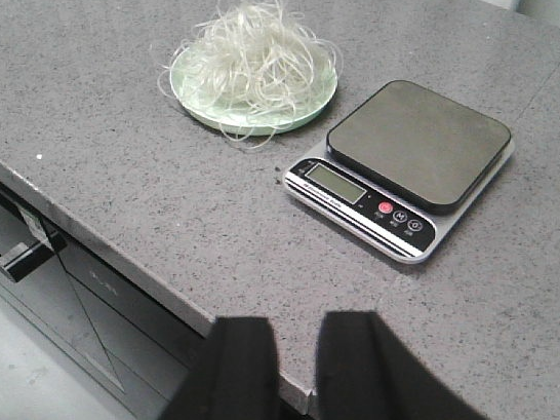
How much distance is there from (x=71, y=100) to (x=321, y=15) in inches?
13.83

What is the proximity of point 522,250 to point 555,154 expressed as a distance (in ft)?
0.481

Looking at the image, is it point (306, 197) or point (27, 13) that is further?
point (27, 13)

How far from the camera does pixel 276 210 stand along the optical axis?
456mm

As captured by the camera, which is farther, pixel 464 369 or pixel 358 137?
pixel 358 137

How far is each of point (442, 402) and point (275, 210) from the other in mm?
378

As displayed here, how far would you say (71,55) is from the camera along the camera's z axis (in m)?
0.606

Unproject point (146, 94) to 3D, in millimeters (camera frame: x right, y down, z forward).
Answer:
(-148, -127, 563)

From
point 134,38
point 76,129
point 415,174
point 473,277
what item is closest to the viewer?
point 473,277

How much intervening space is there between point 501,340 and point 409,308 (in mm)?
69

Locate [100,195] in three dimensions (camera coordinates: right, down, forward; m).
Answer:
(-0.162, -0.013, 0.460)

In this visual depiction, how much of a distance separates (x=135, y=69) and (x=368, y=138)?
0.968ft

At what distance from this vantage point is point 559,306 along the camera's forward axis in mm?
401

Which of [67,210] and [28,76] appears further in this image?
[28,76]

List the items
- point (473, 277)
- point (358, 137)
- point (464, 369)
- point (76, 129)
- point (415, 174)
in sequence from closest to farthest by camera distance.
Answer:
point (464, 369) → point (473, 277) → point (415, 174) → point (358, 137) → point (76, 129)

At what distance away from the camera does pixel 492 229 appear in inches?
17.77

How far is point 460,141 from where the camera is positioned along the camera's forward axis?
18.65 inches

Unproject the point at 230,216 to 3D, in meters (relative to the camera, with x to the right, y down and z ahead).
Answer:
(-0.044, 0.005, 0.449)

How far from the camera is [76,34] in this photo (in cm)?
63.8

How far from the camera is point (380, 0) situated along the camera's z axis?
2.408 feet

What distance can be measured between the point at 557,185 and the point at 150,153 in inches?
15.70

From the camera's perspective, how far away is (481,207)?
46.8 cm

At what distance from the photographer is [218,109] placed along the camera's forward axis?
1.735 feet
